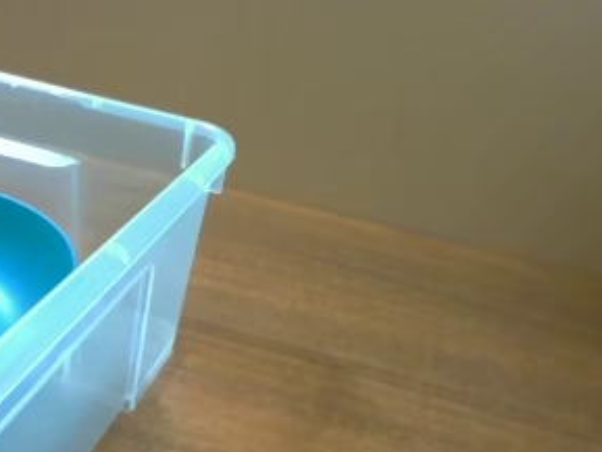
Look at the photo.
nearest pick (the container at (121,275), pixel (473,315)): The container at (121,275).
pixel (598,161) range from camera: 57 centimetres.
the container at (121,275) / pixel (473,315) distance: 34 centimetres.
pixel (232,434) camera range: 36 centimetres.
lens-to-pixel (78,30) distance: 61 centimetres.
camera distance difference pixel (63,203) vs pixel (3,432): 19 centimetres.
